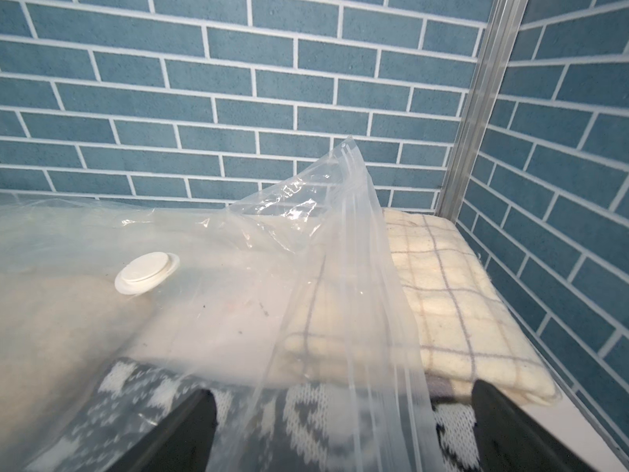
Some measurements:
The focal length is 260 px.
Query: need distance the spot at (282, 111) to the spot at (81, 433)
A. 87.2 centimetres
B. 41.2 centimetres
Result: B
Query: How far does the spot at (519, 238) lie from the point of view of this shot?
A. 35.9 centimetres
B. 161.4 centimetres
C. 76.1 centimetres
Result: A
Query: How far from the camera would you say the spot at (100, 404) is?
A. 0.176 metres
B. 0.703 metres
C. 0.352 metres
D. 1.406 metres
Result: A
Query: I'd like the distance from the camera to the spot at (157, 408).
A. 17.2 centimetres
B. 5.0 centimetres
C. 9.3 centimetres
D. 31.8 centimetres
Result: A
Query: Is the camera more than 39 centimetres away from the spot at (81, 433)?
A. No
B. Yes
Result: A
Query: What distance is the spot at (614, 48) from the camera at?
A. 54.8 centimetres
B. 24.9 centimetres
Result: B
